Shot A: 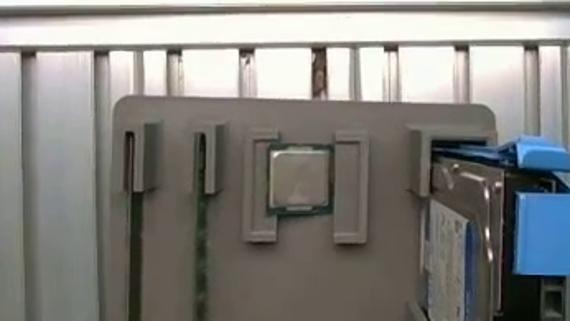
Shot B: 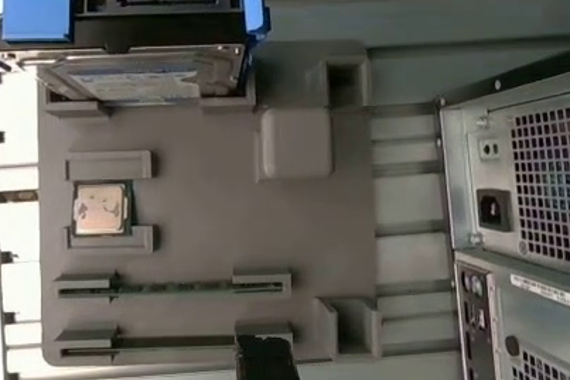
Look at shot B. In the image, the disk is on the left.
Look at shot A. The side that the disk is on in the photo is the right.
